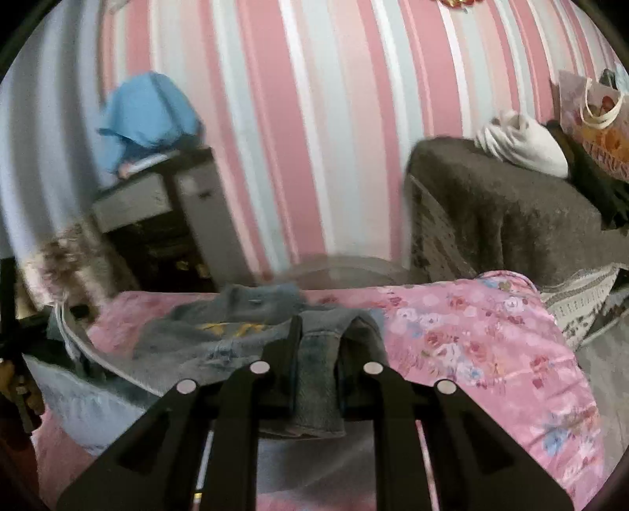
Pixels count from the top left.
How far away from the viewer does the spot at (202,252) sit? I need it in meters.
0.645m.
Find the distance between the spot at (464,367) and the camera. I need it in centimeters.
23.3cm.
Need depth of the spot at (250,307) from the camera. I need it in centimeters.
40.8cm.
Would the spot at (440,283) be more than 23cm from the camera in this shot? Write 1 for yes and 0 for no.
1
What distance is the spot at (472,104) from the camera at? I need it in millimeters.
554mm.
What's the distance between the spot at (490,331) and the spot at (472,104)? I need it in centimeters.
73.5cm.
